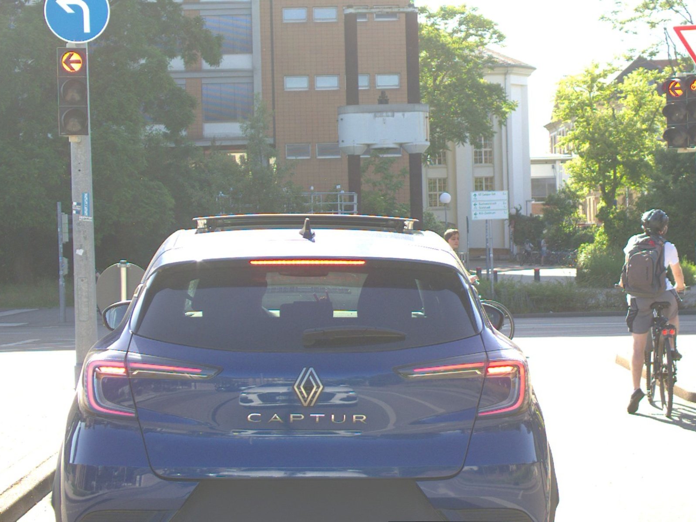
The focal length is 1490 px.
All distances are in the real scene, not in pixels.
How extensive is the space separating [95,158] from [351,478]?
4876cm

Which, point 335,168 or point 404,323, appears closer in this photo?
point 404,323

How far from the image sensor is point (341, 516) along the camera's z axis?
490 centimetres

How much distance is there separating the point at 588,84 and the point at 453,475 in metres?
75.6

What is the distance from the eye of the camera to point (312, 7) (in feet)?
261

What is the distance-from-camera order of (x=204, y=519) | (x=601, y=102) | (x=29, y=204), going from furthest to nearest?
(x=601, y=102), (x=29, y=204), (x=204, y=519)

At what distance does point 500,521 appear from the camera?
4913mm

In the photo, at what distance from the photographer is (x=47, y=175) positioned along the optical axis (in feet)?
168

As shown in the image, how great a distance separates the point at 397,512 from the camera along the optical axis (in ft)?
15.6

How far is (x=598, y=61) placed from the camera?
79.3m

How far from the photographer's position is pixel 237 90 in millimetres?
79631

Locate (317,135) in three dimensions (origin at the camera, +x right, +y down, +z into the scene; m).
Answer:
(-1.62, -6.65, 79.50)

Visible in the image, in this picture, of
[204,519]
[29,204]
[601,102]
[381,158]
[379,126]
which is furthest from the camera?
[601,102]

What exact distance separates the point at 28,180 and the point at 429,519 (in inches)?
1866

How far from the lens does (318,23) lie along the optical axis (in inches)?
3126

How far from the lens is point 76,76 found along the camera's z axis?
5183 cm

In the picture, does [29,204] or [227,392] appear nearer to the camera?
[227,392]

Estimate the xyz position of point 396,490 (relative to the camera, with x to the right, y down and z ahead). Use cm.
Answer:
(16, 74, 486)

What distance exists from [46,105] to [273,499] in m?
49.9

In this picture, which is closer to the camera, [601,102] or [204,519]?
[204,519]

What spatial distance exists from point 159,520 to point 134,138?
1914 inches

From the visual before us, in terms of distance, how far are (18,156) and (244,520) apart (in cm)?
4790

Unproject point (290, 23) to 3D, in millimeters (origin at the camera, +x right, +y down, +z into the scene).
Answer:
(-3062, -12571, 79389)
